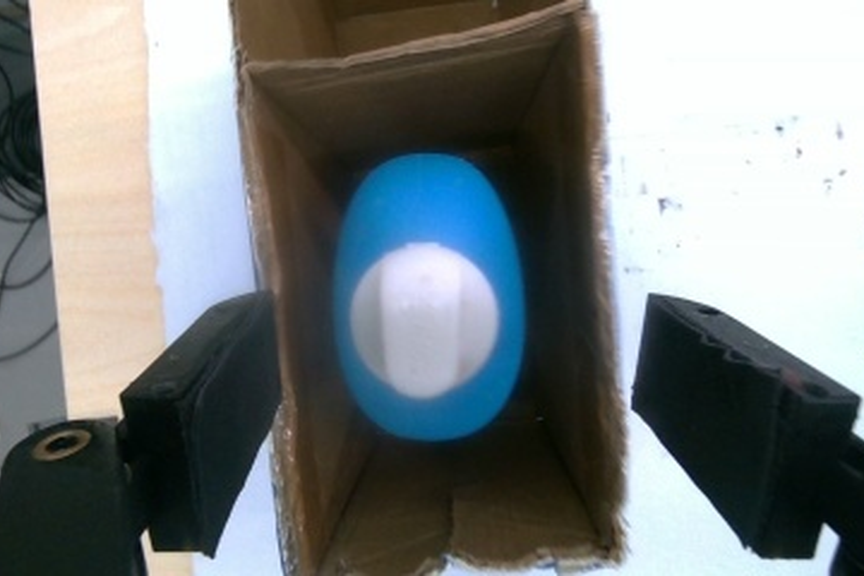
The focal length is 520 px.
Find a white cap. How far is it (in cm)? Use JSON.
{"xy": [426, 315], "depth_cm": 10.7}
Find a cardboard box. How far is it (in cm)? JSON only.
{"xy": [378, 78], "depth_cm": 15.8}
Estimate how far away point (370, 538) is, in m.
0.165
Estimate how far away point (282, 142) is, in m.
0.169
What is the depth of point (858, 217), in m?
0.288
